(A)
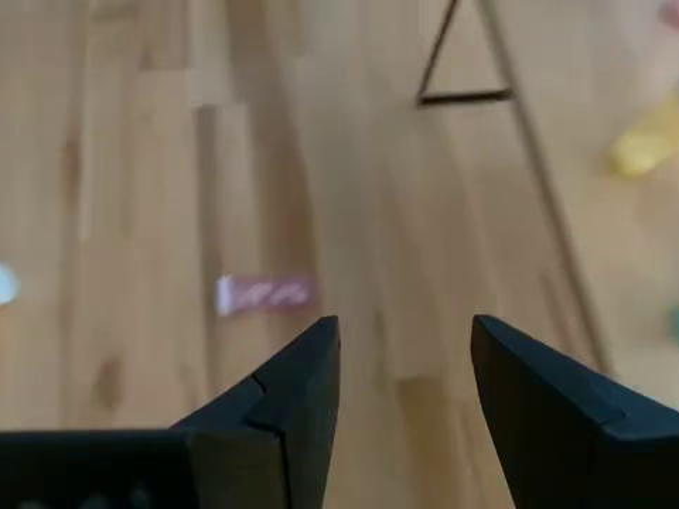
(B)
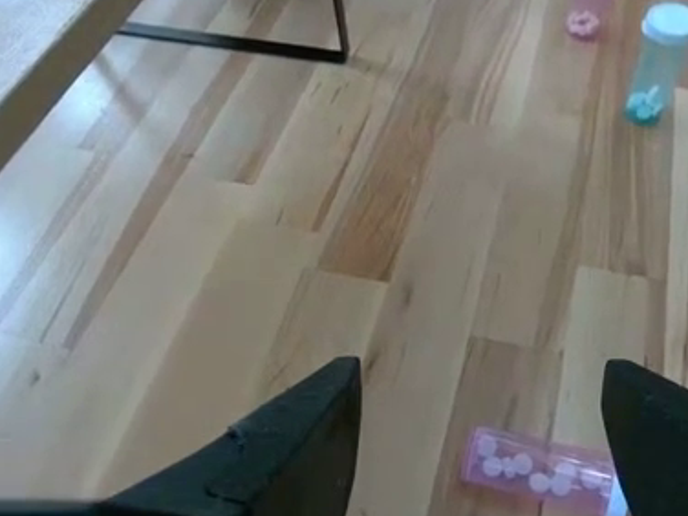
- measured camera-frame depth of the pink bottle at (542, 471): 225 mm
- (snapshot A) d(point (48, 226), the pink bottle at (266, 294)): 170 mm
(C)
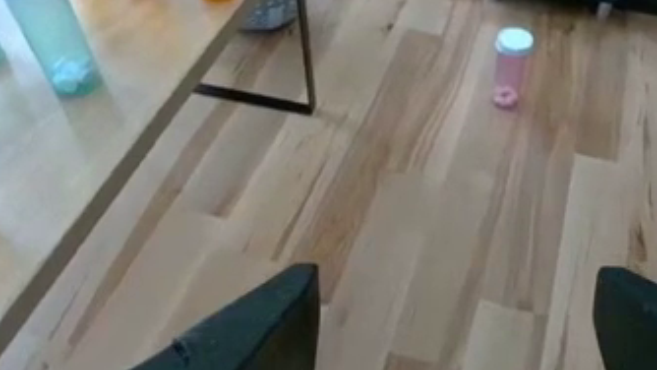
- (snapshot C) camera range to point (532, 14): 577 mm
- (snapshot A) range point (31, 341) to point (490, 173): 372 mm
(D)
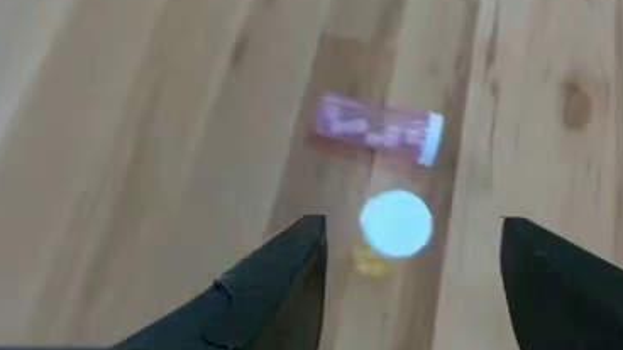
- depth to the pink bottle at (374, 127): 287 mm
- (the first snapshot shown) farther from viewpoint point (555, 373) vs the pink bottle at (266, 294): the pink bottle at (266, 294)
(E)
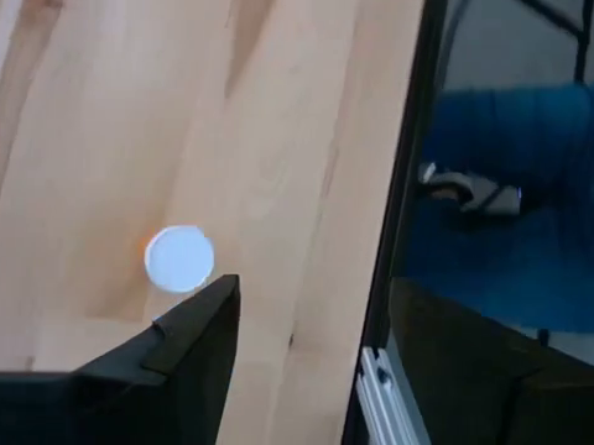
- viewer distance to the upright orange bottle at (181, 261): 159 mm
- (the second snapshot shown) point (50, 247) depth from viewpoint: 337 mm
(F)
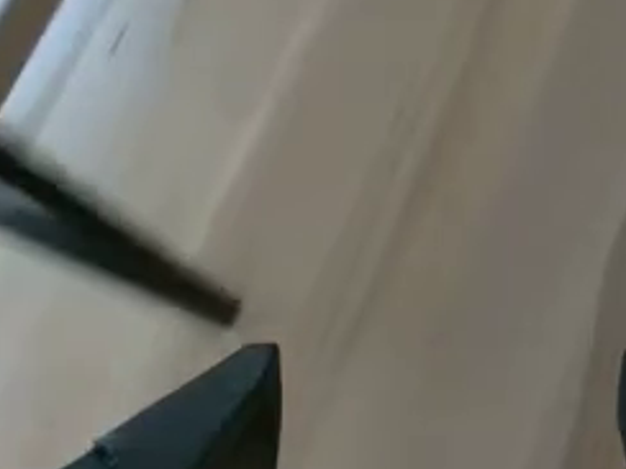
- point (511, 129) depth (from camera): 288 mm
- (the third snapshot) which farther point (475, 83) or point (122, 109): point (475, 83)
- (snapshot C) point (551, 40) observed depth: 549 mm
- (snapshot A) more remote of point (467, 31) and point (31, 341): point (467, 31)
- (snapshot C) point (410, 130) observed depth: 492 mm
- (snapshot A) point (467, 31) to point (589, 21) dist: 198 mm
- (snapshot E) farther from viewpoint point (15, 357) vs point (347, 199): point (347, 199)
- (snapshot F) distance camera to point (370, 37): 316 mm
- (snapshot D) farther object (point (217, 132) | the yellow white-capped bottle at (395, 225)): point (217, 132)
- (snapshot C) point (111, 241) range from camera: 449 mm
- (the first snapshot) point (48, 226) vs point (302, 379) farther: point (48, 226)
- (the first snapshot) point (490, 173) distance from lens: 392 mm
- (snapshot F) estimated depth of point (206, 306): 294 mm
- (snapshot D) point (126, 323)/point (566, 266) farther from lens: point (126, 323)
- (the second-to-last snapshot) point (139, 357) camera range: 61 mm
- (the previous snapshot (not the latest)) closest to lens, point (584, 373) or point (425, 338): point (584, 373)
